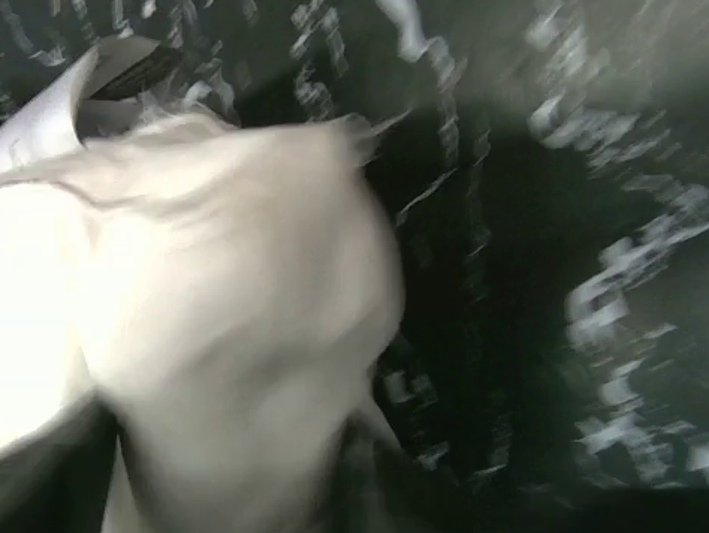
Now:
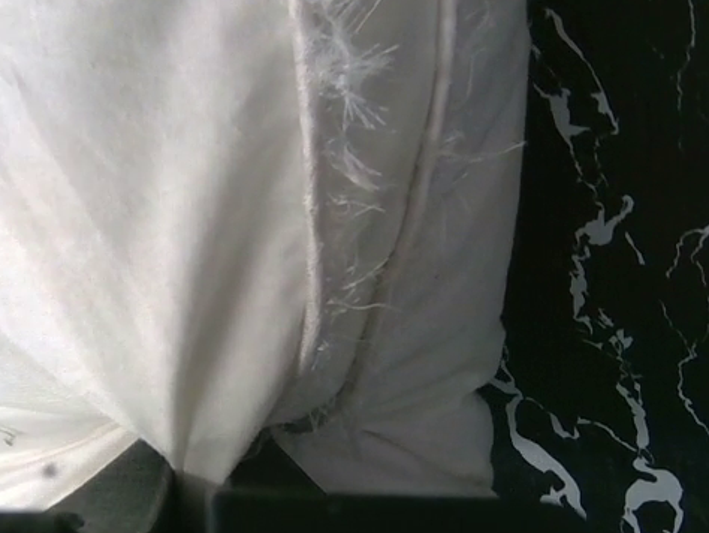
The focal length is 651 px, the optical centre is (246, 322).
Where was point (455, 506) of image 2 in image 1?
on the gripper
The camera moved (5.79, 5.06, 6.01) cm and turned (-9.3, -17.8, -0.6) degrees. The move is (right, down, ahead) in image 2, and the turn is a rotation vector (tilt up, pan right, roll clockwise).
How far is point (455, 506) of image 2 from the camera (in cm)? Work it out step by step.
In image 1: it moves with the camera, so can't triangulate
Depth ~ 3.3 cm
